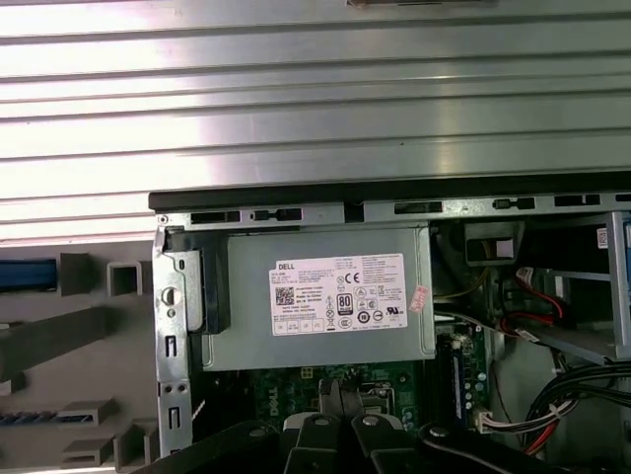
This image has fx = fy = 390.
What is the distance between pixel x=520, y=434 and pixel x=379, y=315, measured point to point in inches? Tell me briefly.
About 9 in, straight-line.
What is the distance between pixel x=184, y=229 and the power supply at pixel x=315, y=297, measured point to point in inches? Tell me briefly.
About 3 in, straight-line.
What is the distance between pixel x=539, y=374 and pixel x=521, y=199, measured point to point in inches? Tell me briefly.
About 10 in, straight-line.
